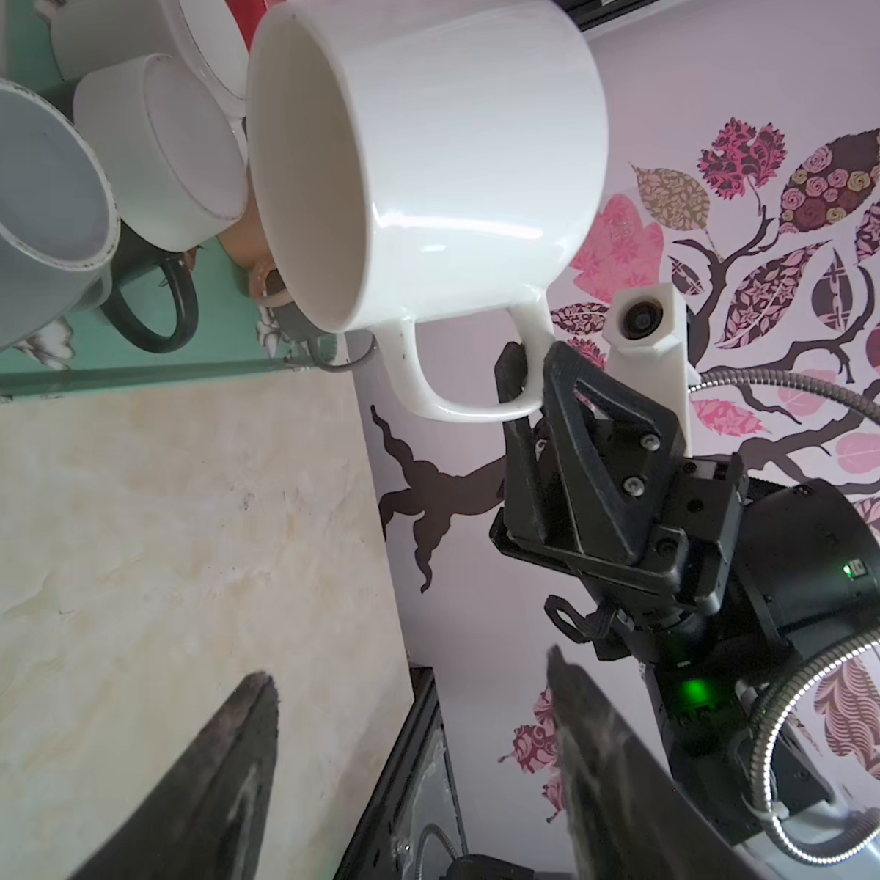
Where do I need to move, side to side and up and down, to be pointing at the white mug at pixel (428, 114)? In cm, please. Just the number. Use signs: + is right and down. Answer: +0.6, -9.6
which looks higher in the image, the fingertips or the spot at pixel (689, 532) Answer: the spot at pixel (689, 532)
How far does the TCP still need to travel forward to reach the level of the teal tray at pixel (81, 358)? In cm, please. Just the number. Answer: 18.8
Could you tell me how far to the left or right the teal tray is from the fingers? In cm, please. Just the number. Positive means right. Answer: -17.3
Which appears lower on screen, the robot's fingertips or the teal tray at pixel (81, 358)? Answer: the robot's fingertips
